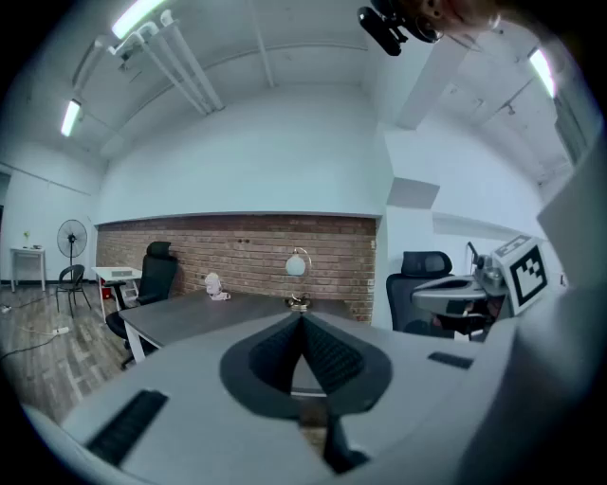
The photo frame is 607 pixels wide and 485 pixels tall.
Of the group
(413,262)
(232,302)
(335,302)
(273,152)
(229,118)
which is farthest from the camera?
(229,118)

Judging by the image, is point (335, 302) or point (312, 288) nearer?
point (335, 302)

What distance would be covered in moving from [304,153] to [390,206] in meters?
0.792

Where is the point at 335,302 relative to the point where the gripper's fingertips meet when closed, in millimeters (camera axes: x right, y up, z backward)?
(232, -400, -900)

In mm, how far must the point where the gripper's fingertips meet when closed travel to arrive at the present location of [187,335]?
650

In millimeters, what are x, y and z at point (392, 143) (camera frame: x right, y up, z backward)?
(644, 717, -814)

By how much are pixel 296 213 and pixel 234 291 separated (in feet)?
2.778

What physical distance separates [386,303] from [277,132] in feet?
5.500

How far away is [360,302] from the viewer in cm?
106.2

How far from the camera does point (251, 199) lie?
106.2cm

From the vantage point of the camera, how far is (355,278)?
108.7 centimetres

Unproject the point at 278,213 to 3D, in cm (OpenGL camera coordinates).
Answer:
(-19.3, 22.5, -109.4)

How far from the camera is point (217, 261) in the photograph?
46.51 inches

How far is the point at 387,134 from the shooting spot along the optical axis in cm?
82.8

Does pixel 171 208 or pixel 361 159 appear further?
pixel 171 208

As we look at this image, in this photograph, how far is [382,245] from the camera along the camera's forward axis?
98.2 cm

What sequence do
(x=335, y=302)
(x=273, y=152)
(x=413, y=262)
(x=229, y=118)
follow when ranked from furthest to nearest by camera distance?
(x=229, y=118) > (x=273, y=152) > (x=335, y=302) > (x=413, y=262)

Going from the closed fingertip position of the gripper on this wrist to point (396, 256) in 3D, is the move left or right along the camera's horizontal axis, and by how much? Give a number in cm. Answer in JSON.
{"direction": "right", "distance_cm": 64.4}

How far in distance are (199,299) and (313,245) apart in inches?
36.87

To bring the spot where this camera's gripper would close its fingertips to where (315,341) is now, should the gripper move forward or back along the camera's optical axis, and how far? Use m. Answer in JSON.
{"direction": "back", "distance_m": 0.031}

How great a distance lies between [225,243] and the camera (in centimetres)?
119.3

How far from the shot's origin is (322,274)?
1.108 meters

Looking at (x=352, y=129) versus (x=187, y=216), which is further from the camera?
(x=187, y=216)

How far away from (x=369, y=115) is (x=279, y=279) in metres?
1.783

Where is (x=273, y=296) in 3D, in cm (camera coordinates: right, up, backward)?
(-24.1, -44.0, -111.5)

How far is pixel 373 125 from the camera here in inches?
41.30

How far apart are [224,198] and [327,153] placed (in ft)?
3.064
